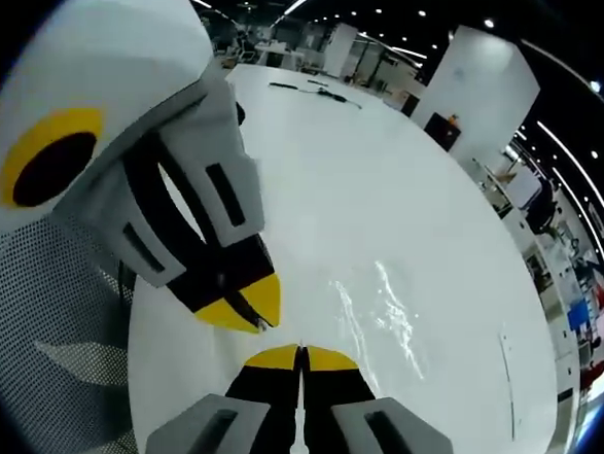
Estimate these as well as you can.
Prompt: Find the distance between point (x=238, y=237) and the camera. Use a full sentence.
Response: The distance between the lens and point (x=238, y=237) is 9.2 cm.

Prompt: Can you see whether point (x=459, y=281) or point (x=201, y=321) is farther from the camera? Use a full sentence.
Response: Of point (x=459, y=281) and point (x=201, y=321), the one farther from the camera is point (x=459, y=281).

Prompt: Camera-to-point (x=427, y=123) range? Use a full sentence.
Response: The distance between the camera and point (x=427, y=123) comes out to 209.7 cm.

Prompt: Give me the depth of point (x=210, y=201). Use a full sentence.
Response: The distance from the camera to point (x=210, y=201) is 7.8 cm.

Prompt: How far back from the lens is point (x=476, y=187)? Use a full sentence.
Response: The distance between the camera and point (x=476, y=187) comes out to 84.3 cm.

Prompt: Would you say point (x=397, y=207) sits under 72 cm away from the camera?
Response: Yes.

